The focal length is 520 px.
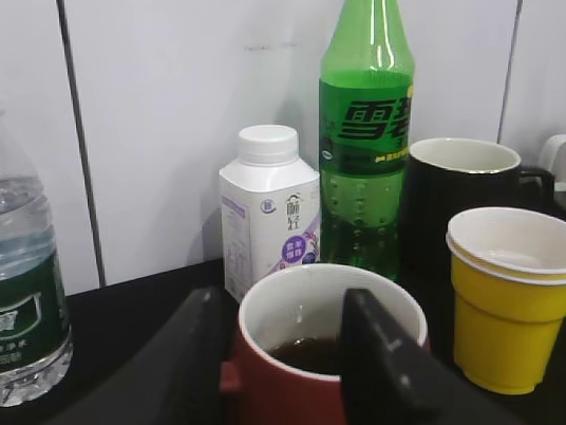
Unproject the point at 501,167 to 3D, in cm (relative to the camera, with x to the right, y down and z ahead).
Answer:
(16.9, -3.5, 40.9)

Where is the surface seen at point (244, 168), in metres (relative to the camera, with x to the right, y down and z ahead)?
(-0.025, -0.028, 0.333)

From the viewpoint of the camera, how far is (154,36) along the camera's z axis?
34.3cm

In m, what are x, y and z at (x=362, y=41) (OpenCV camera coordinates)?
(0.049, -0.105, 0.316)

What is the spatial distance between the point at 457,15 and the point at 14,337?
0.421 meters

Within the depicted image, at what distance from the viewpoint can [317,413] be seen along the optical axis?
18.7 centimetres

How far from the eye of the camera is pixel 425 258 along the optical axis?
1.337ft

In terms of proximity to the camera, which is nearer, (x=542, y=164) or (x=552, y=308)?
(x=552, y=308)

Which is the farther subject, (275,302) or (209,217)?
(209,217)

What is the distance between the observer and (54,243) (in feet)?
0.939

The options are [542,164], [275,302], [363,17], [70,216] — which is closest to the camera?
[275,302]

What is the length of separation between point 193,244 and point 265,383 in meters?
0.231

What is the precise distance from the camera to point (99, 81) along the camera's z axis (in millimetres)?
338

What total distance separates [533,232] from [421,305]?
0.311ft

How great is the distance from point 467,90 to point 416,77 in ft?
0.216

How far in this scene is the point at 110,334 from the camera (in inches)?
13.34

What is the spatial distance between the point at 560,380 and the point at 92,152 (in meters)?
0.319

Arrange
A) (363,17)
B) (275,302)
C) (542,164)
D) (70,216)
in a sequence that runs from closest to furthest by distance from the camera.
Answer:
1. (275,302)
2. (363,17)
3. (70,216)
4. (542,164)

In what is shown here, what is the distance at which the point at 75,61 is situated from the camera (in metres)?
0.327

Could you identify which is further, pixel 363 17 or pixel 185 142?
pixel 185 142

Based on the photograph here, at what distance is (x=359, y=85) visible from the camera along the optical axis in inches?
12.46

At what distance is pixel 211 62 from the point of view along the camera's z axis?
1.208 ft

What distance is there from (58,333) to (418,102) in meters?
0.349
